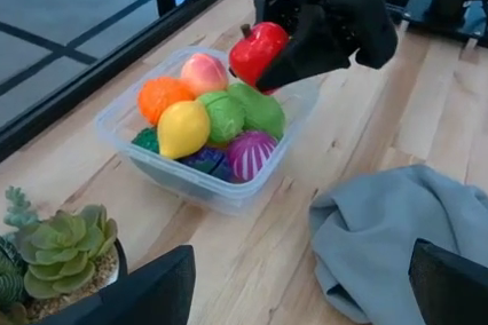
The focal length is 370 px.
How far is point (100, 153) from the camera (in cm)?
40.1
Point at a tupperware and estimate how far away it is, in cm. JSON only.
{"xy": [207, 187], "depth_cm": 29.8}
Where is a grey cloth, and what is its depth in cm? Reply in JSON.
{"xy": [398, 206], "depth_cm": 30.9}
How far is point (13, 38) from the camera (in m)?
2.085
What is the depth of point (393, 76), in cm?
51.7
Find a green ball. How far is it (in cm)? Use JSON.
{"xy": [225, 110], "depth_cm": 34.9}
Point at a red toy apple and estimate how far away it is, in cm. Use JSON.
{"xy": [258, 47], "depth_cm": 31.0}
